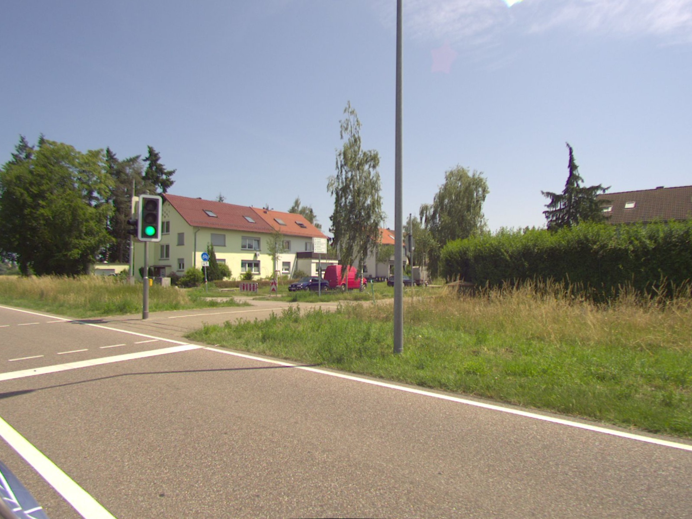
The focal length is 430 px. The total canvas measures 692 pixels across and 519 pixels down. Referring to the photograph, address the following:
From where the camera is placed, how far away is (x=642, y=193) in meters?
43.3

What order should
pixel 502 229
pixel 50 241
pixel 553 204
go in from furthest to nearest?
pixel 50 241
pixel 553 204
pixel 502 229

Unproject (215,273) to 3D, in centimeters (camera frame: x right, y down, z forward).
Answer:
(-1346, 136, 4425)

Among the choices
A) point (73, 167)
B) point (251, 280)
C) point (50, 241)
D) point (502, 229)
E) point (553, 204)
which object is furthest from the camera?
point (73, 167)

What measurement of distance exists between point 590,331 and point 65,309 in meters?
18.4

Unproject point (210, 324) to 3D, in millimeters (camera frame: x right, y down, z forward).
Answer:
(-3819, 1790, 12150)

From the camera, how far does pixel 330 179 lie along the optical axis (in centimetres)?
2782

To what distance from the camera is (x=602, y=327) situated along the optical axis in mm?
8025

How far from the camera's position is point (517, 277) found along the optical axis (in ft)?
57.3

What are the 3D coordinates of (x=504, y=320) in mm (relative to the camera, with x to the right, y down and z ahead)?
(3551, 1324, 9697)

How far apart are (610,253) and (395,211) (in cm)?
1223

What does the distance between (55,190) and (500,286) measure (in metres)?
54.8

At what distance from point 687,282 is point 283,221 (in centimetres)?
5116

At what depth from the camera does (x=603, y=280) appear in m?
15.7

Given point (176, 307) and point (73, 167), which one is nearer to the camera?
point (176, 307)

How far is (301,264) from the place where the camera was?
2249 inches

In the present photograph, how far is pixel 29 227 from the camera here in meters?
51.3

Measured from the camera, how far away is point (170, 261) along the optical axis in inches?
1871

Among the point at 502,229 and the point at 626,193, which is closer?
the point at 502,229

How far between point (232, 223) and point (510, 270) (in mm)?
38871

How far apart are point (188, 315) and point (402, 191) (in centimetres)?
1072

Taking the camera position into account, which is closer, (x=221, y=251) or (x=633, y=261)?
(x=633, y=261)

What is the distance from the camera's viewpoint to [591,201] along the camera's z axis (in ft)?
118
